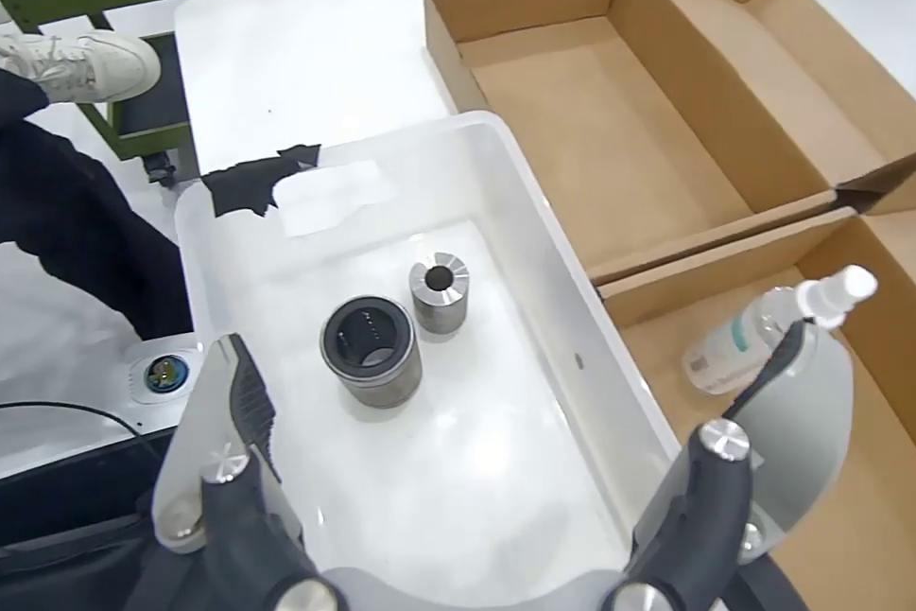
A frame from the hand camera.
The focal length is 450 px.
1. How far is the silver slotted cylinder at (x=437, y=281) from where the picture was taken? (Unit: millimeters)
296 mm.
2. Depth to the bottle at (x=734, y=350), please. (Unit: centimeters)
26.0 cm.
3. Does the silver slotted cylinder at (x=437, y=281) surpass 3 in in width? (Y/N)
N.
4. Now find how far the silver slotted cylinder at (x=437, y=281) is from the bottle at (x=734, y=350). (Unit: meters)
0.187 m.
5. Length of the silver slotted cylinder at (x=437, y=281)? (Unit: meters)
0.056 m.
